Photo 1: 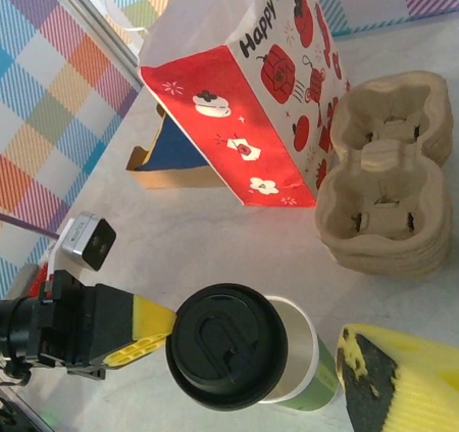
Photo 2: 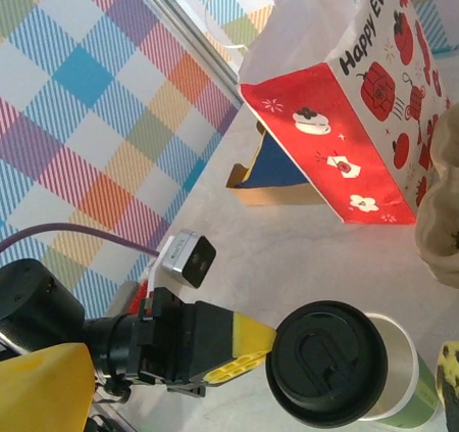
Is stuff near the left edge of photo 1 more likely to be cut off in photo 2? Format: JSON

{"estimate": "no"}

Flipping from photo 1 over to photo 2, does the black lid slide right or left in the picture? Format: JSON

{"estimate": "right"}

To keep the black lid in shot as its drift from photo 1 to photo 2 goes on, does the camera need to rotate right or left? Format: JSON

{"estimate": "right"}

